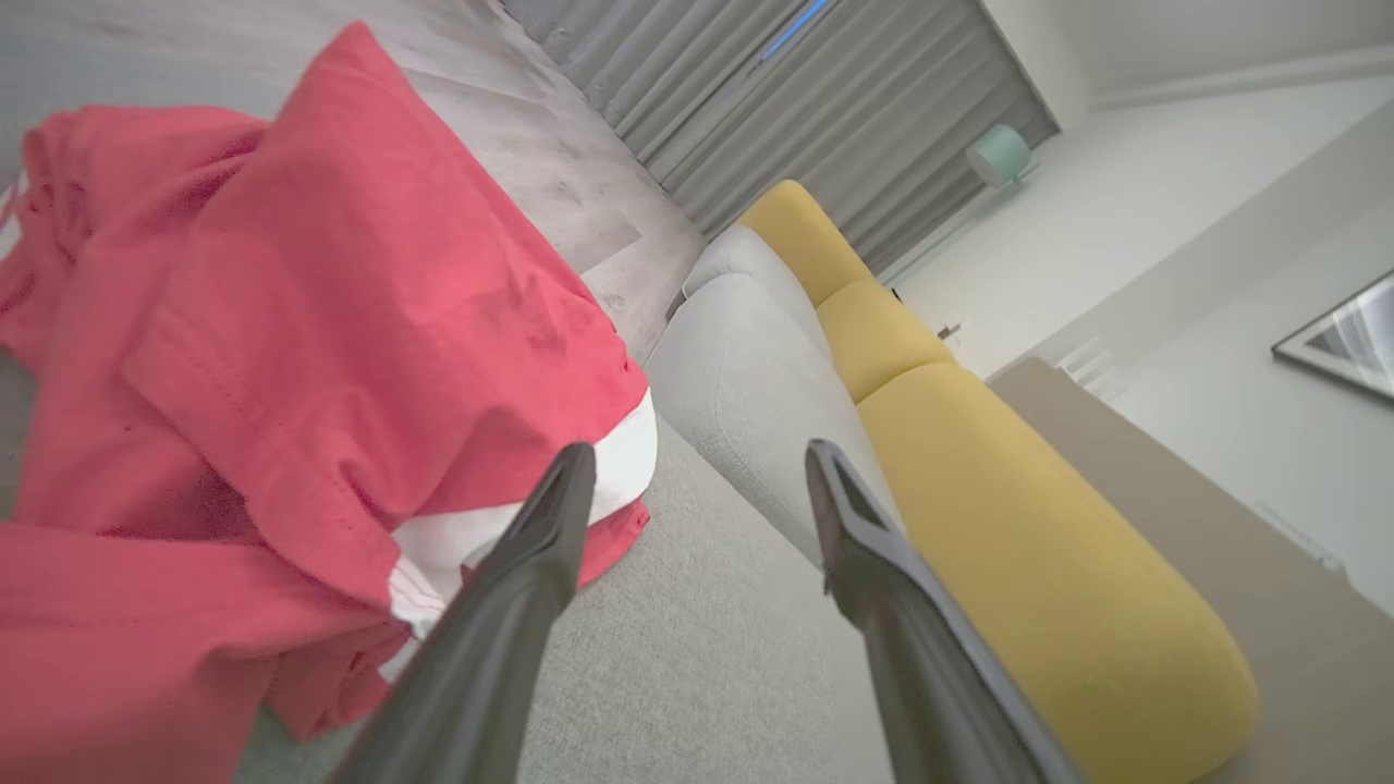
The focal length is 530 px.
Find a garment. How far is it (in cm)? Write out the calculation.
Location: (317, 344)
Edge pixels: (328, 47), (328, 726)
Apparent size = 726 - 47 = 679 px
Physical size ≈ 17.7 cm
Distance = focal length * physical size / apparent size = 530 * 17.7 / 679 = 13.8 cm
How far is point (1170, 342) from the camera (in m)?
1.74
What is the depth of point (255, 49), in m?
0.94
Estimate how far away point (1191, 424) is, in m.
1.48
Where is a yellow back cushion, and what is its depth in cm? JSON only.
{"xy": [1111, 640], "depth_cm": 70.8}
